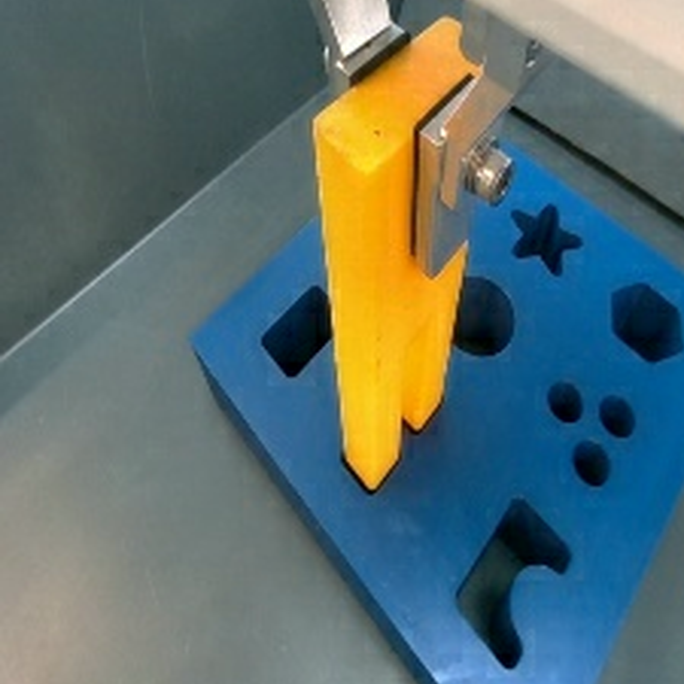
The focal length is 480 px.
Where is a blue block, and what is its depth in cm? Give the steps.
Pixel: (506, 551)
Edges: (337, 563), (665, 259)
Apparent size = sqrt((665 - 337)^2 + (563 - 259)^2) = 447 px
Physical size: about 23.5 cm
Depth = focal length * physical size / apparent size = 480 * 23.5 / 447 = 25.2 cm
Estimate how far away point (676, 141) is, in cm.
36.2
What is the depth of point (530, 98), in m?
0.42
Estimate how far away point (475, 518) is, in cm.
22.1
